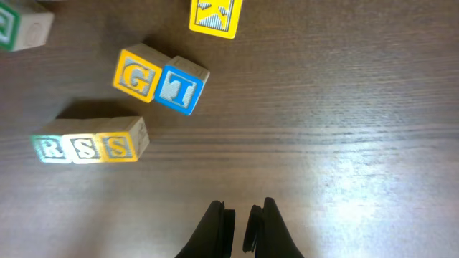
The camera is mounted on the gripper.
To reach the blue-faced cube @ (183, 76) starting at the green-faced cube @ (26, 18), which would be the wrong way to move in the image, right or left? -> Left.
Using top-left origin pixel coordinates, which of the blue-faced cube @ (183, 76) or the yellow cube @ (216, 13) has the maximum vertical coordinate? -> The blue-faced cube.
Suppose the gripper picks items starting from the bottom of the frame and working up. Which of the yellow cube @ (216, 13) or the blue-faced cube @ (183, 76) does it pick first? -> The blue-faced cube.
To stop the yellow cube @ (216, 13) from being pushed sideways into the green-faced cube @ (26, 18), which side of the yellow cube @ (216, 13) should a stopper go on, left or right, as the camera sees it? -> Left.
